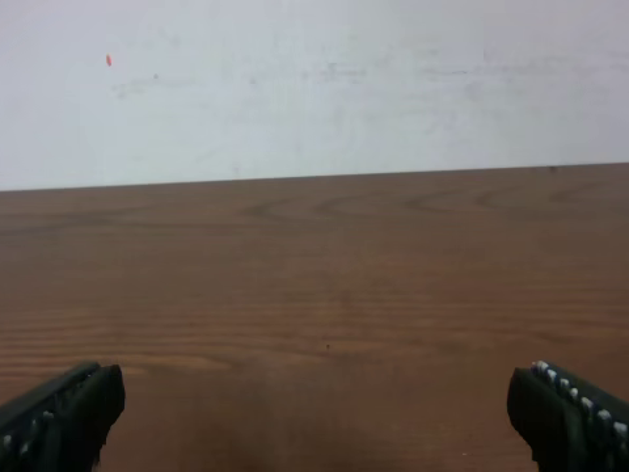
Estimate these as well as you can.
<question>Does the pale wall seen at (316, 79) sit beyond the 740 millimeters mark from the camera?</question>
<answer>No.</answer>
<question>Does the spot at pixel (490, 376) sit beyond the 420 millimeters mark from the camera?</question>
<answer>No.</answer>
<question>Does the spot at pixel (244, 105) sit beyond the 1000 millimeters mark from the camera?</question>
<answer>No.</answer>
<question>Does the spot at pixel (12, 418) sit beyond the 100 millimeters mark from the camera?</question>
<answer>No.</answer>
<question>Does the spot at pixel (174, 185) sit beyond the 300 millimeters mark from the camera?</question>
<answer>Yes.</answer>
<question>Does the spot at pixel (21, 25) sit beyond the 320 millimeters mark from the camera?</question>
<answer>Yes.</answer>
